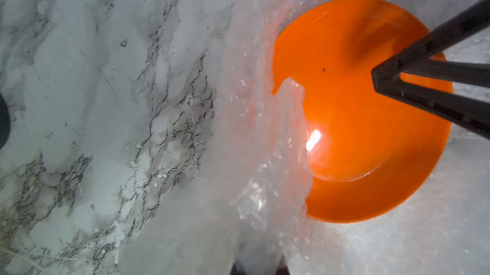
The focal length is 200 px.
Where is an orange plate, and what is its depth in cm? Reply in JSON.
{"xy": [376, 152], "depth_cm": 15.4}
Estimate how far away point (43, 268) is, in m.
0.219
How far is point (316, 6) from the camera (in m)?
0.142
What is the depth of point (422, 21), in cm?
14.8
